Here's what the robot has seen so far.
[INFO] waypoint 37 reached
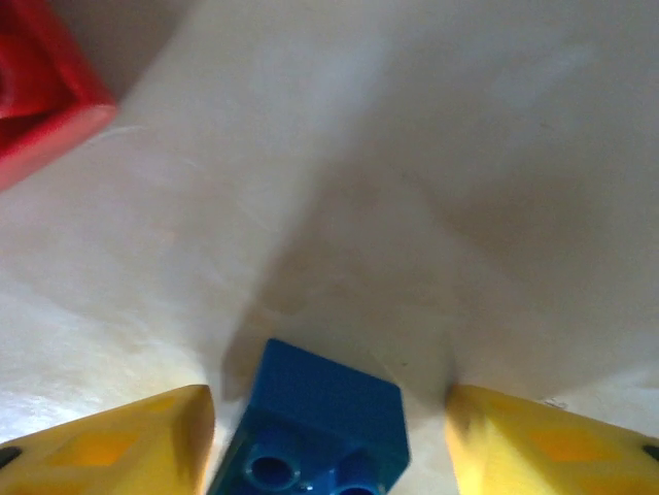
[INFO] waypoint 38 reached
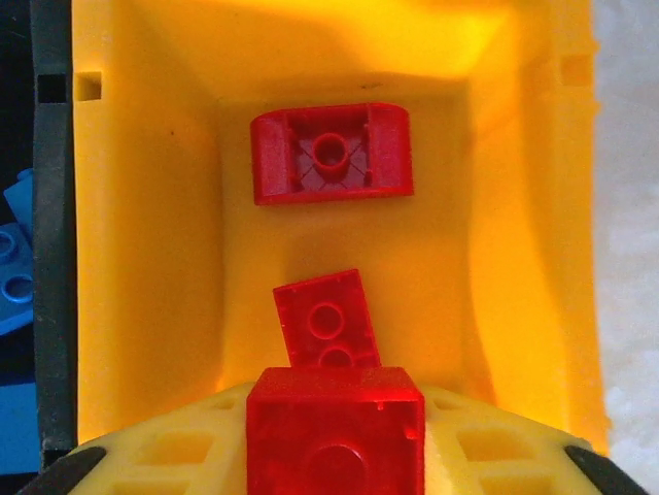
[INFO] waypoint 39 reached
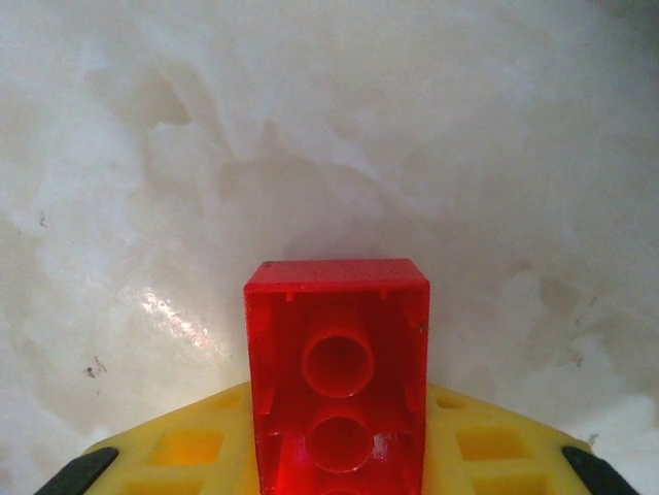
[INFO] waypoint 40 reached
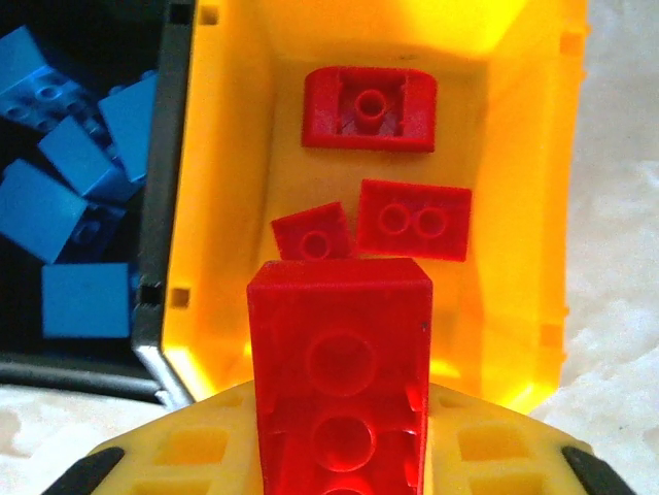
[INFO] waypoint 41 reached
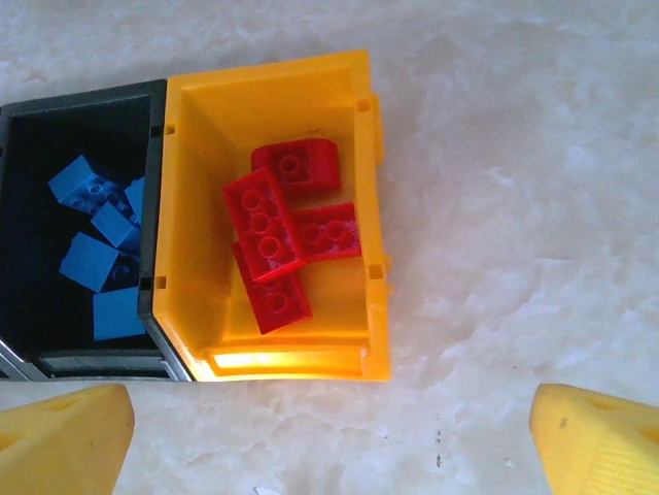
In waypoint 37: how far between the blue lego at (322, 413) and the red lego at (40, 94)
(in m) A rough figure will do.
0.06 metres.

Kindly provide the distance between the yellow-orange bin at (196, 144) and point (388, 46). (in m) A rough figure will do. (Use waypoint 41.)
0.16 metres.

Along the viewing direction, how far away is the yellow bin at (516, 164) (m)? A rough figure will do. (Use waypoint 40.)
0.15 metres.

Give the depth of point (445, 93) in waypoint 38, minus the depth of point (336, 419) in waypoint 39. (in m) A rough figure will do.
0.09 metres.

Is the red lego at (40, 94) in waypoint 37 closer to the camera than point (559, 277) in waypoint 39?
Yep.

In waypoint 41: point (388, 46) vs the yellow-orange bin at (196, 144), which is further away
Point (388, 46).

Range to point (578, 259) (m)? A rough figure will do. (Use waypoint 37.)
0.07 metres.

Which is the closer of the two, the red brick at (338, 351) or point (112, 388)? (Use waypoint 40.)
The red brick at (338, 351).

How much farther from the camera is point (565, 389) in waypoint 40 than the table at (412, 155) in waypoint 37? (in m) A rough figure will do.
0.13 metres.

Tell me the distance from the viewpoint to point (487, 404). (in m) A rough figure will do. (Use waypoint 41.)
0.25 metres.

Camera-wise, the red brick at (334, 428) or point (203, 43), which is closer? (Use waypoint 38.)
The red brick at (334, 428).

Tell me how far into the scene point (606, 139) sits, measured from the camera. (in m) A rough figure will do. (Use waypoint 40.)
0.20 metres.

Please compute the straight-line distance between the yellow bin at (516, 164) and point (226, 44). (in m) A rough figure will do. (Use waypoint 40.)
0.11 metres.

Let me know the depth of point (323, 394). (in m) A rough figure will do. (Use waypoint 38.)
0.08 metres.

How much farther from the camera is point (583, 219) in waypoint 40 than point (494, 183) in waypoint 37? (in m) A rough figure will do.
0.13 metres.

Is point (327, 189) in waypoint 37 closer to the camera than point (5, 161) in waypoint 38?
Yep.

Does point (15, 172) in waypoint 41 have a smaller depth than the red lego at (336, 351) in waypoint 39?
Nope.

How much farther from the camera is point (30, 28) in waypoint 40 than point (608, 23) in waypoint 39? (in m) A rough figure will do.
0.08 metres.

